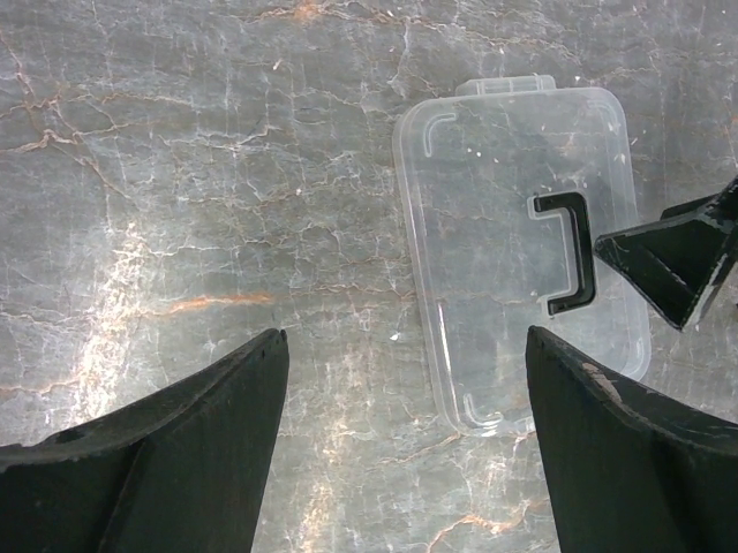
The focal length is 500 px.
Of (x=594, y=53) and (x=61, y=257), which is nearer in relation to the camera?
(x=61, y=257)

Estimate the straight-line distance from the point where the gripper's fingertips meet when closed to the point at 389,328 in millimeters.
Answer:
166

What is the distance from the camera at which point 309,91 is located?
29.3 cm

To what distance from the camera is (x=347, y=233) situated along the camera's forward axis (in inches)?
11.97

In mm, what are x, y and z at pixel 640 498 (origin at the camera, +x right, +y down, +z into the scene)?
(41, 34, 72)

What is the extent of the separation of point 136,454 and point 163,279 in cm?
22.3

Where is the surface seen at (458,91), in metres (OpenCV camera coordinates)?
(0.059, -0.120, 0.320)

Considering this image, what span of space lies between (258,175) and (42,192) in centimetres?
10.5

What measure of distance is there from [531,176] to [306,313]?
180 mm

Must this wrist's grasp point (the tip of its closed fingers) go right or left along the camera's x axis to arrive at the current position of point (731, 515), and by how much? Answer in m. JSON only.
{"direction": "right", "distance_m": 0.030}

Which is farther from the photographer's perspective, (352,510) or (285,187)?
(352,510)

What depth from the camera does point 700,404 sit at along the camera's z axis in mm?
398

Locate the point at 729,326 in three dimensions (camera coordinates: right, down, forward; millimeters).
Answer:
(313, 44, 404)

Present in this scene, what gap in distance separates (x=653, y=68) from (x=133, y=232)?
15.01 inches

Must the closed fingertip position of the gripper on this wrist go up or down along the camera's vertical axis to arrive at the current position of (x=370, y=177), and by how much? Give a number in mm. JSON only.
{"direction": "up", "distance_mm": 79}

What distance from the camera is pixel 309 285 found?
0.30 meters

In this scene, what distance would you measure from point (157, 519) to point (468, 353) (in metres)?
0.28

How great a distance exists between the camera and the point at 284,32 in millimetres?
288

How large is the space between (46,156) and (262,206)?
10.5 cm

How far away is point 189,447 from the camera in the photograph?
0.280ft

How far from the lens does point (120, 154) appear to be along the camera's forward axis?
268 millimetres

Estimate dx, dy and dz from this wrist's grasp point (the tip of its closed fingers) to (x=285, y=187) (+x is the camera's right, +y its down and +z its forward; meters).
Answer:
(-0.058, -0.071, 0.144)

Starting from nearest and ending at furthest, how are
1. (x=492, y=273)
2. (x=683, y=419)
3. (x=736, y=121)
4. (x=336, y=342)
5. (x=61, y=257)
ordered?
(x=683, y=419) → (x=61, y=257) → (x=336, y=342) → (x=492, y=273) → (x=736, y=121)

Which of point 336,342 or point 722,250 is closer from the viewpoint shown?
point 722,250

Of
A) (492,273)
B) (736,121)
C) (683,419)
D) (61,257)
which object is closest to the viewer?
(683,419)

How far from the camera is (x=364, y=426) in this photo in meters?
0.31

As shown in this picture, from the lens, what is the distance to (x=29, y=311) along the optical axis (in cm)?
26.0
